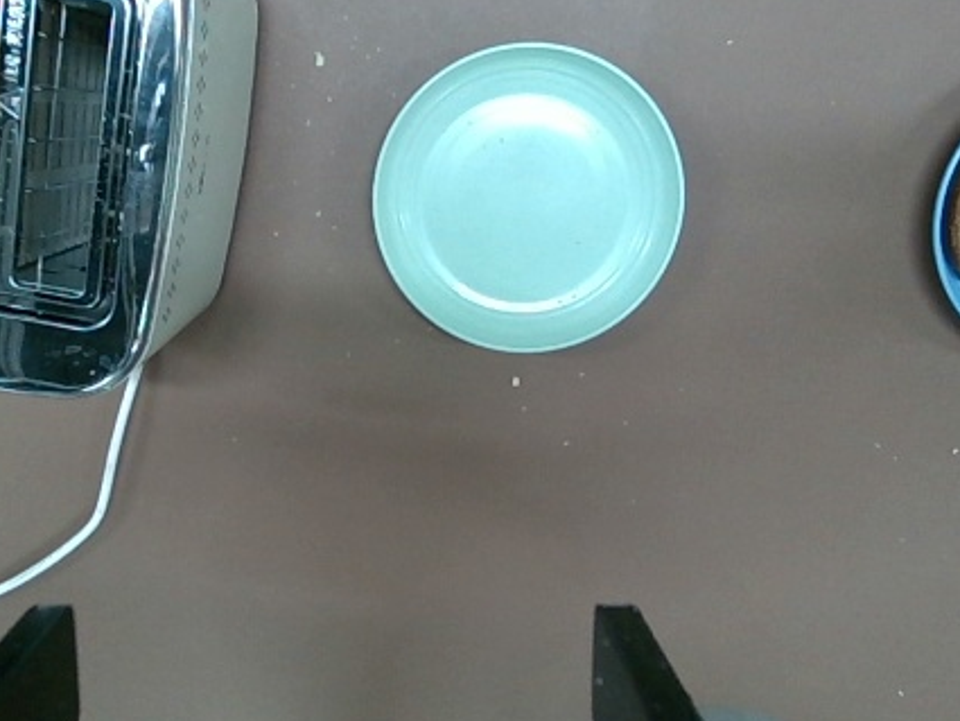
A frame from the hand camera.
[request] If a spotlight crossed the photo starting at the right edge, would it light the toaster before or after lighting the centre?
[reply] after
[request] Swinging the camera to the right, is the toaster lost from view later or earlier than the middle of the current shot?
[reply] earlier
